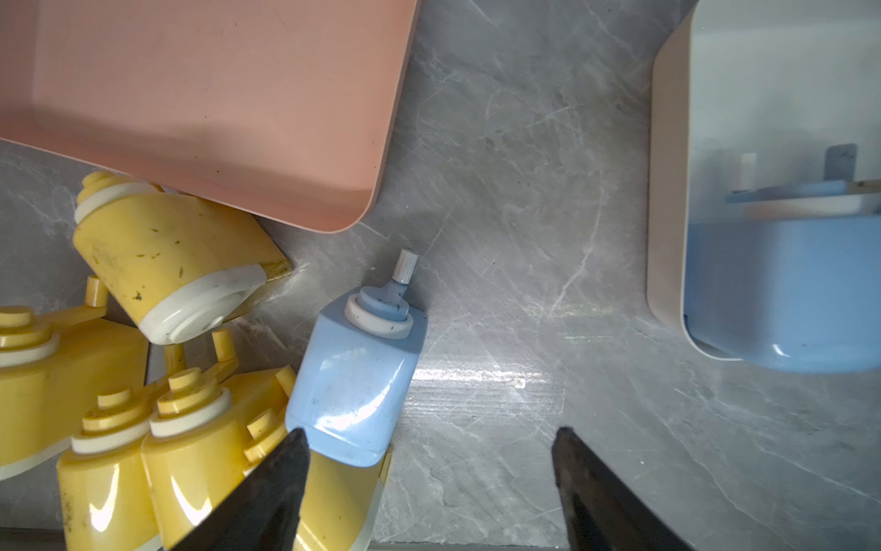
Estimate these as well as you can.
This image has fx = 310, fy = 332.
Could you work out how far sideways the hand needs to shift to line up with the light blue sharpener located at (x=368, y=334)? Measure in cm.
3.1 to the left
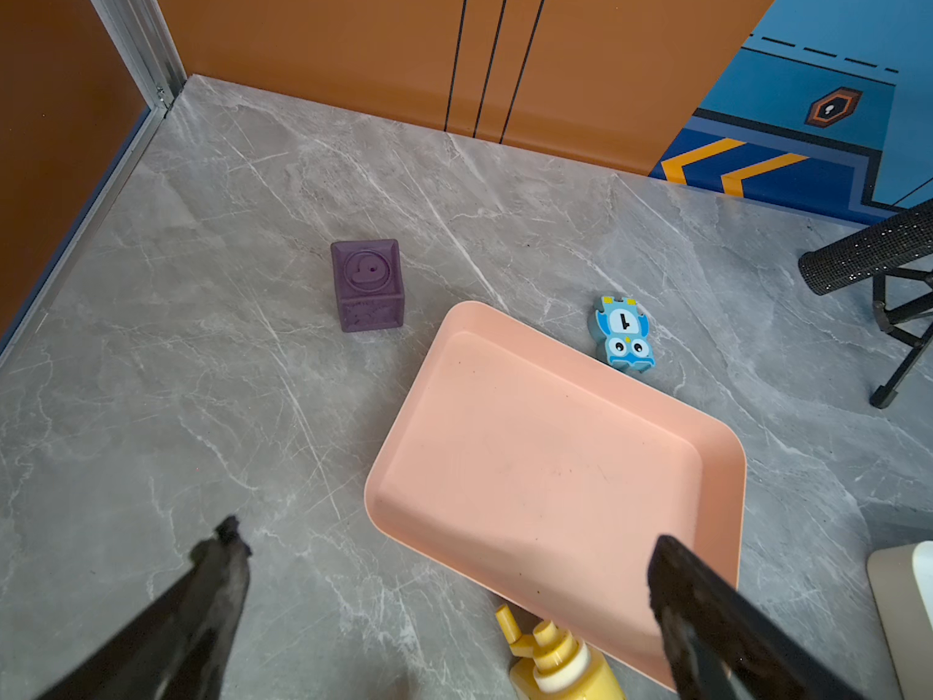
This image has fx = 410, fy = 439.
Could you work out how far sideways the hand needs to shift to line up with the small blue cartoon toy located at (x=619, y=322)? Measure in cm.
15.8 to the right
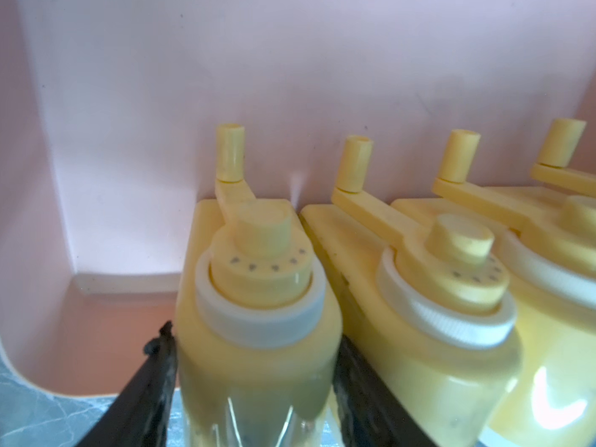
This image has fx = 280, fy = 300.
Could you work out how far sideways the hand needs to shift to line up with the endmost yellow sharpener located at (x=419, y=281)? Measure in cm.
4.3 to the right
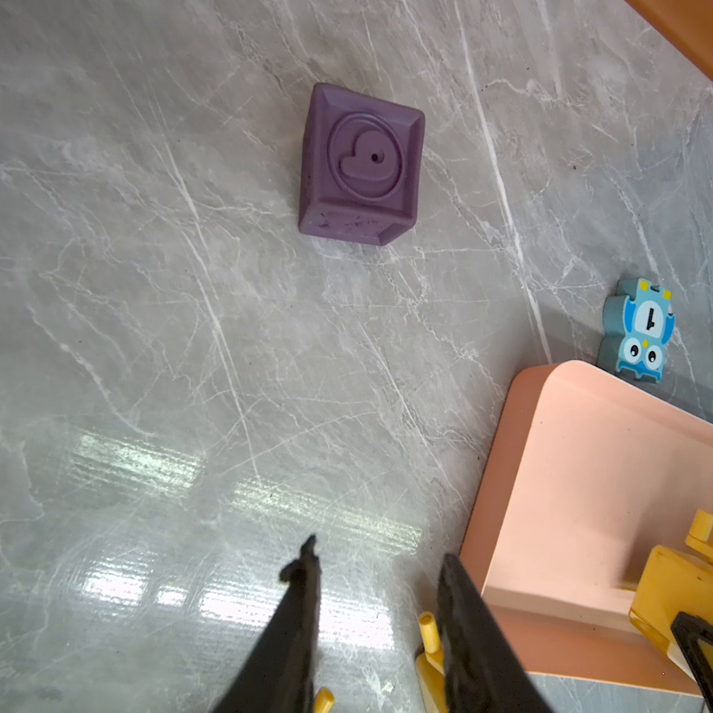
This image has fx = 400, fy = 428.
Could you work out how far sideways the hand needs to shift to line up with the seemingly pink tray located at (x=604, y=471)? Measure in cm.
17.5 to the right
